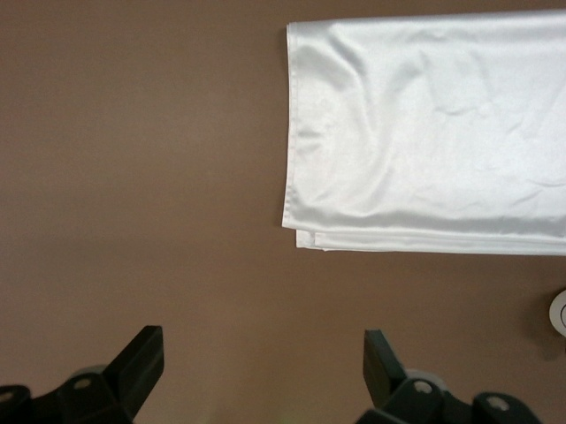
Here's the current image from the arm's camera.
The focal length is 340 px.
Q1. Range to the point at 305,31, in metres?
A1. 0.505 m

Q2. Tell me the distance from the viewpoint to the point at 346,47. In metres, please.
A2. 0.508 m

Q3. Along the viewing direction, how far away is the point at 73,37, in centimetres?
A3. 56.0 cm

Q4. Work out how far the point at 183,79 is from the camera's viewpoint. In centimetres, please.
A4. 55.2 cm

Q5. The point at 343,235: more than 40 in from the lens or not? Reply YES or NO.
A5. NO

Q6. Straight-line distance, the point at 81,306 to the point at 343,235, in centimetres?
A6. 50.7 cm

